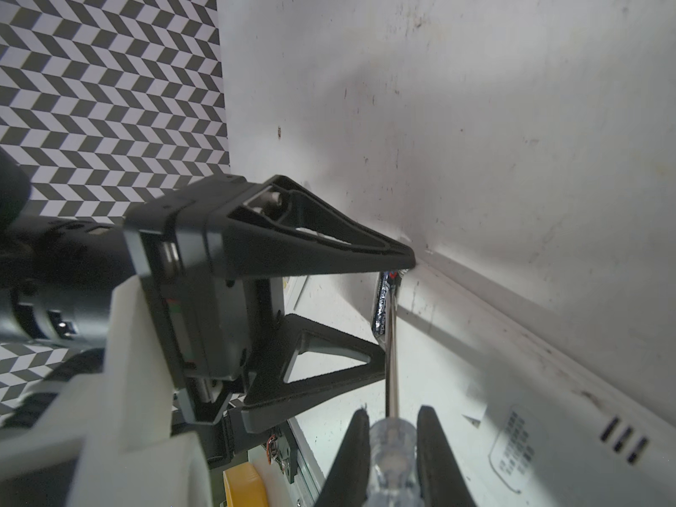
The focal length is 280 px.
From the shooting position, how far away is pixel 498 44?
8.8 cm

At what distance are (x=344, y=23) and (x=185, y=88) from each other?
1.831 ft

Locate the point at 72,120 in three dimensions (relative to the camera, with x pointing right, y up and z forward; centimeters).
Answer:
(-43.7, 20.7, 57.2)

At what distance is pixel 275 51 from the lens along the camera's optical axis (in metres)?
0.303

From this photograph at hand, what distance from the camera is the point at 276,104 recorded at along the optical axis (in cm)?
31.5

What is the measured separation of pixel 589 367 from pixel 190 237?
13.5 centimetres

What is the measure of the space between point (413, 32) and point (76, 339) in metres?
0.192

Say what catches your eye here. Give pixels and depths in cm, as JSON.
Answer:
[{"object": "remote control", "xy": [575, 421], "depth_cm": 7.5}, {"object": "printed label", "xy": [516, 454], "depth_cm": 9.4}]

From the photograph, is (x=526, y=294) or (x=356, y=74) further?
(x=356, y=74)

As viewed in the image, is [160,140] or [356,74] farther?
[160,140]

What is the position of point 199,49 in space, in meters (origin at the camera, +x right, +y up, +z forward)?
(-0.257, 0.366, 0.616)

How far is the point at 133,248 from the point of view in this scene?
11.4cm

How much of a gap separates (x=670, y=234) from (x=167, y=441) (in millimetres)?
138

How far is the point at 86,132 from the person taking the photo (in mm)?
583

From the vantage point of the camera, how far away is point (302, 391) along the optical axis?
0.145 m

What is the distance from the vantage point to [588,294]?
0.227 feet

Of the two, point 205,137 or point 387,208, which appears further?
point 205,137

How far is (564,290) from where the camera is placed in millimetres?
75
